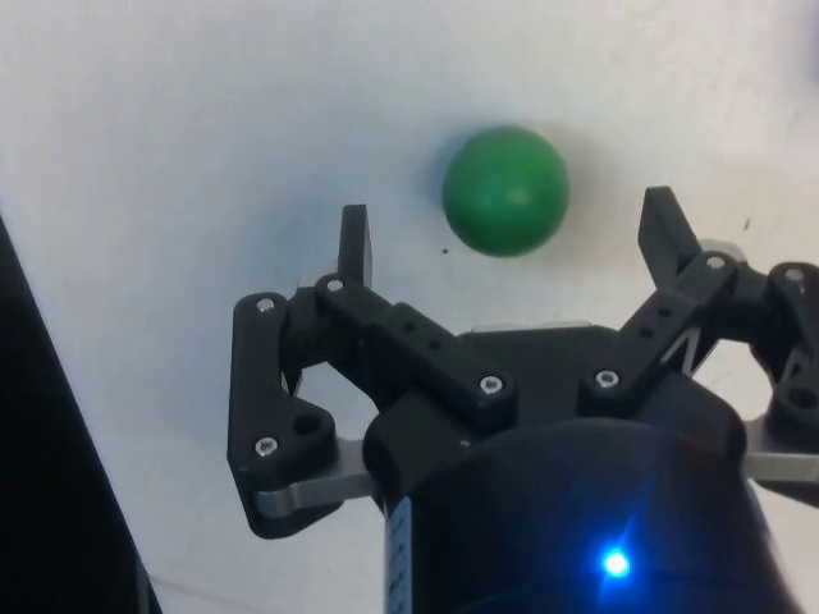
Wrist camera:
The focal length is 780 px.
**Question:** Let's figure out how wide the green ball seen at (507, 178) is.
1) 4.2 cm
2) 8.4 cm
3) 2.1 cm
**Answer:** 1)

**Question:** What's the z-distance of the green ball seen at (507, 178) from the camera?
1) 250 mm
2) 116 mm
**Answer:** 1)

